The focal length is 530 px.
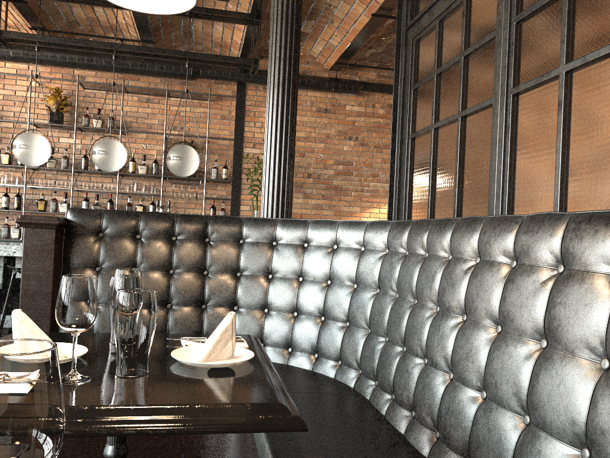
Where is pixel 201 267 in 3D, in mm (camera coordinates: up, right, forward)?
(-199, -536, 2740)

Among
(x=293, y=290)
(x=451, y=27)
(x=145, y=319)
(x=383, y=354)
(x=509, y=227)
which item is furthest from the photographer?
(x=451, y=27)

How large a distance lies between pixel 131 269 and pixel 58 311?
0.36 m

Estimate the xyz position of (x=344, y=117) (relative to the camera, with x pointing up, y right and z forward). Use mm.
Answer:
(1585, 557, 7538)

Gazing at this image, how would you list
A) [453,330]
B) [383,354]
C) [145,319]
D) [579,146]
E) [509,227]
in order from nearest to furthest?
[145,319] < [509,227] < [453,330] < [579,146] < [383,354]

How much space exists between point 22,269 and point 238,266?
102 cm

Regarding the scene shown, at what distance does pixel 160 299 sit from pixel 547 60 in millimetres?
2034

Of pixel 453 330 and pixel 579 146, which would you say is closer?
pixel 453 330

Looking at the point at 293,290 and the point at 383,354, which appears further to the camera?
the point at 293,290

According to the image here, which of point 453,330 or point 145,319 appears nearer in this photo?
point 145,319

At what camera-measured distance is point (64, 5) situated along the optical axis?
241 inches

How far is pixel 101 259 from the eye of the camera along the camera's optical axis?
8.68 feet

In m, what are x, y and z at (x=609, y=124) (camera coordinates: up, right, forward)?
(0.33, 0.97, 1.69)

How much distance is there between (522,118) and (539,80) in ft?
0.58

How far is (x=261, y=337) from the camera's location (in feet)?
8.68

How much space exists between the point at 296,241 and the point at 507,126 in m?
1.12

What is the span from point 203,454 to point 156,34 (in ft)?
18.6

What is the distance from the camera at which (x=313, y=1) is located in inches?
228

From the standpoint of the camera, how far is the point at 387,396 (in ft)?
6.29

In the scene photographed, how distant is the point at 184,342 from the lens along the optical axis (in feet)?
5.56

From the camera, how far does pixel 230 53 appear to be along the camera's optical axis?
728cm

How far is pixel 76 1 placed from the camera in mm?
5419

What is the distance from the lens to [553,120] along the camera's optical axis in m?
1.96
